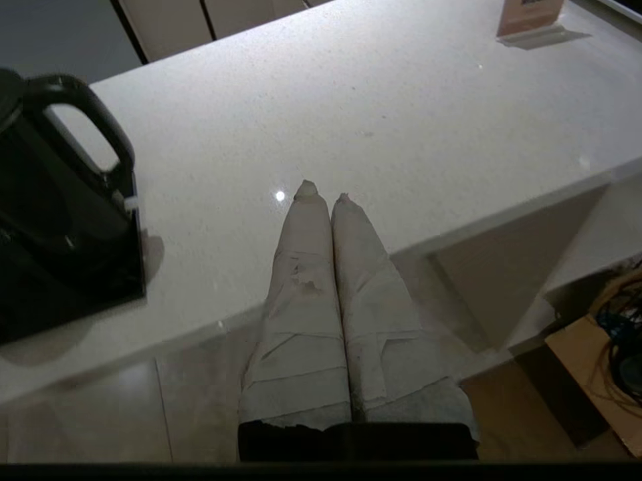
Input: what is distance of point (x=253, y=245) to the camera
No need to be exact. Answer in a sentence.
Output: The estimated depth of point (x=253, y=245) from the camera is 22 inches.
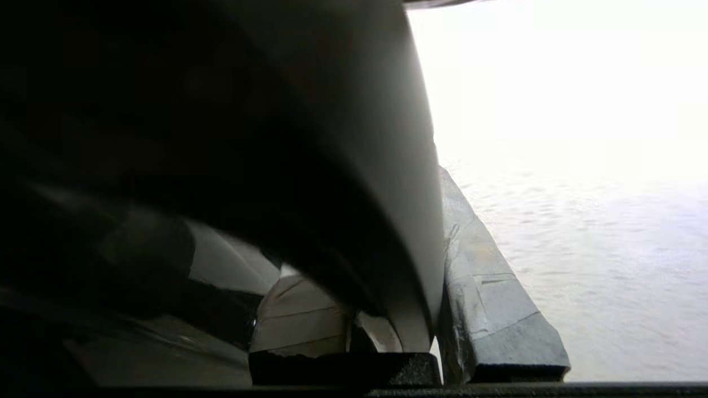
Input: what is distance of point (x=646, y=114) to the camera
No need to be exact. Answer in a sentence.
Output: The estimated depth of point (x=646, y=114) from the camera is 13 inches.
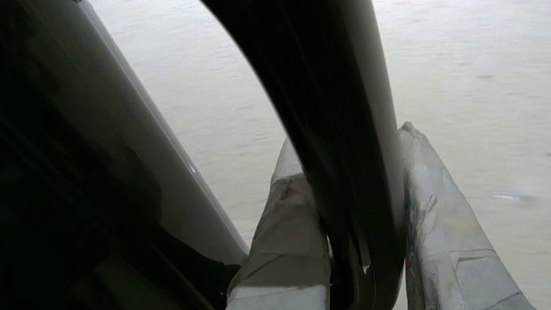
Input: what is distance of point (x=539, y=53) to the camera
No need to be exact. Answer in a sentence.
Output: The estimated depth of point (x=539, y=53) from the camera is 12 inches.
